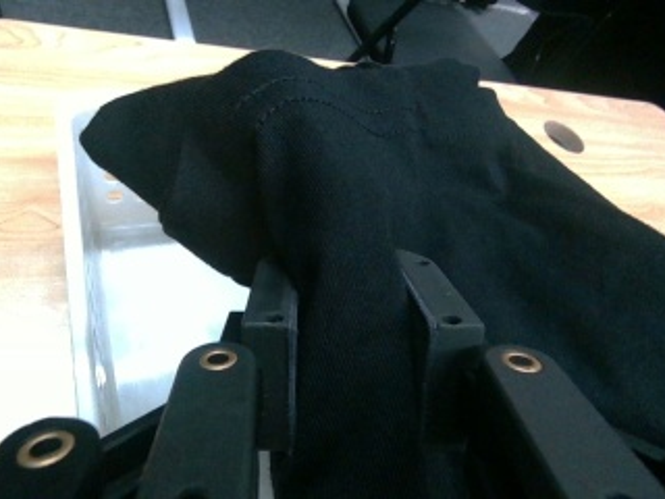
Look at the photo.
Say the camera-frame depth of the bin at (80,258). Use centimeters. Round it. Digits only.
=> 15
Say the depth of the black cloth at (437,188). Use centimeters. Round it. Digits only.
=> 16
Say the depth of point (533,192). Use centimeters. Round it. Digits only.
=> 17
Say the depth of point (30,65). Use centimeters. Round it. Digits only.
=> 30
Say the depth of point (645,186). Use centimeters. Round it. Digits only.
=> 50
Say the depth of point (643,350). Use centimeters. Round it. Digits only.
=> 11
